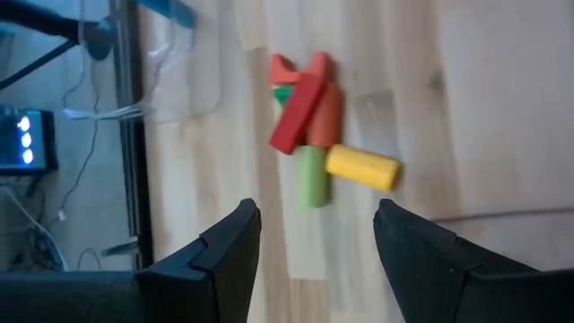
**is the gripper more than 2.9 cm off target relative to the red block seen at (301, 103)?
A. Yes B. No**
B

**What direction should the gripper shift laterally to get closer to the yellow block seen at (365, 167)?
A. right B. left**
A

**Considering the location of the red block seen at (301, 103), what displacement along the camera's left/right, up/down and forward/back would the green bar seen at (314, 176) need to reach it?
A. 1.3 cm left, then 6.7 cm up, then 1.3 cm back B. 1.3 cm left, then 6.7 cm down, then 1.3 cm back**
A

